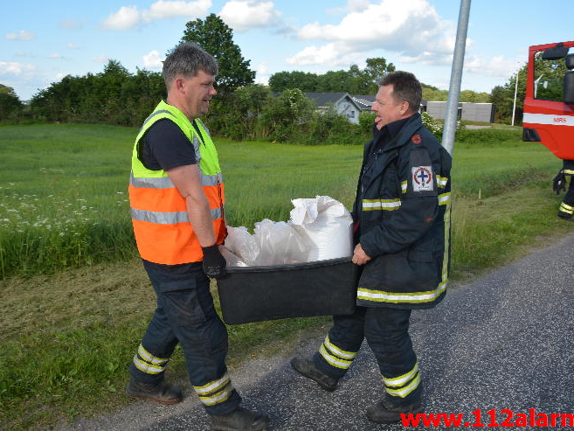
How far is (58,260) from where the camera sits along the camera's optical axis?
5.19 meters

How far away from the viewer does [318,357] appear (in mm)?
3196

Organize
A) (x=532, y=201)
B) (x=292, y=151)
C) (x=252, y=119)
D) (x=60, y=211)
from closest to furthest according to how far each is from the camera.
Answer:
(x=60, y=211) → (x=532, y=201) → (x=292, y=151) → (x=252, y=119)

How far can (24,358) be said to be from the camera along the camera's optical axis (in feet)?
11.0

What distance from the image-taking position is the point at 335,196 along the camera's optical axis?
314 inches

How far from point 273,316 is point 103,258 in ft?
11.1

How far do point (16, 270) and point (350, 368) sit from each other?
3.46 meters

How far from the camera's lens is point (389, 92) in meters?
2.74

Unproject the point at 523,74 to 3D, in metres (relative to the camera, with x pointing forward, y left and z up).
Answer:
(57.56, -27.09, 16.09)

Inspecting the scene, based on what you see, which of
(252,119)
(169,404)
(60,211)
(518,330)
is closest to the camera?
(169,404)

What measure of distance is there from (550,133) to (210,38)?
41.7 metres

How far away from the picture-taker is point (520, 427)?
281 centimetres

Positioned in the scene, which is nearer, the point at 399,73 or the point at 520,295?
the point at 399,73

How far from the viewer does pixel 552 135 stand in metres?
7.95

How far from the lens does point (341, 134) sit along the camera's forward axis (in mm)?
34706

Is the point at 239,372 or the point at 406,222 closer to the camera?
the point at 406,222

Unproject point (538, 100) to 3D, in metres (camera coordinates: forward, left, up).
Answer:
(8.05, -4.03, 1.83)

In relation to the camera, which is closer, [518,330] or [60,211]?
[518,330]

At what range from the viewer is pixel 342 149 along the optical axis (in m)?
30.5

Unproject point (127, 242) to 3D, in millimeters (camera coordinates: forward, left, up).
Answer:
(5694, 1776, -301)

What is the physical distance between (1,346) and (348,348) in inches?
94.3

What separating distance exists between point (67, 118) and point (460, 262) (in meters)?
46.2

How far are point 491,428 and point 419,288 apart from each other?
0.91 metres
